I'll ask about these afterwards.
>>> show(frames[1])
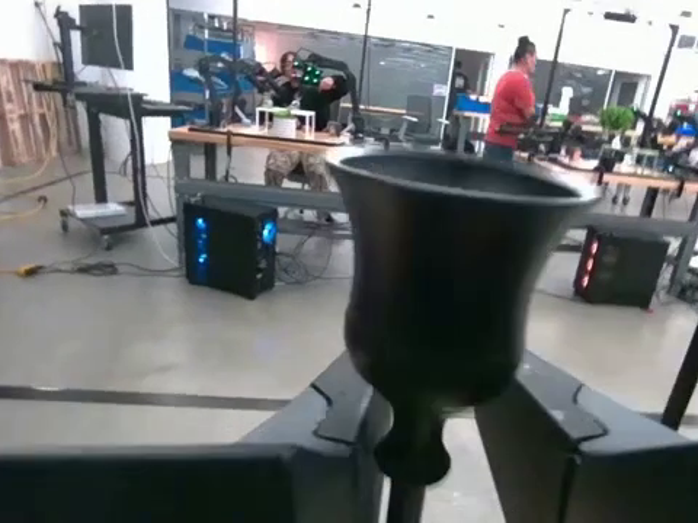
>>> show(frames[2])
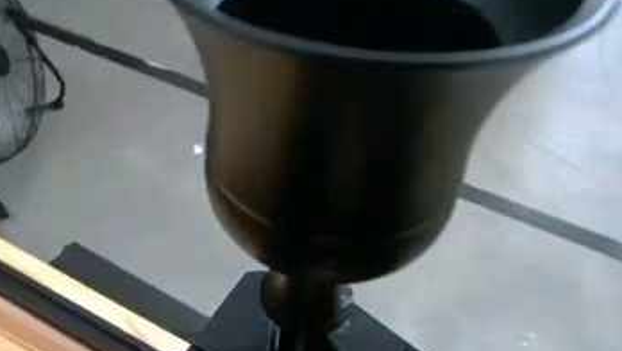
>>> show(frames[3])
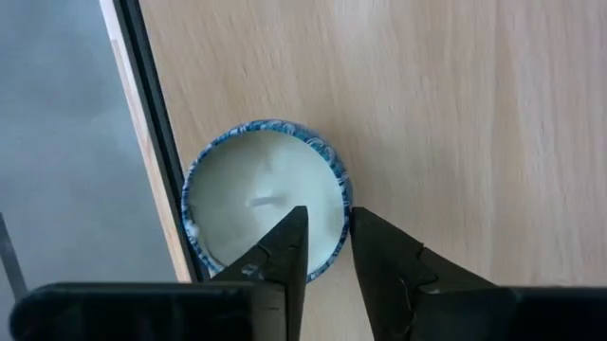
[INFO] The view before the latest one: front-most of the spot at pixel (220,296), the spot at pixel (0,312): the spot at pixel (0,312)
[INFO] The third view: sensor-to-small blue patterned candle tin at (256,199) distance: 0.11 m
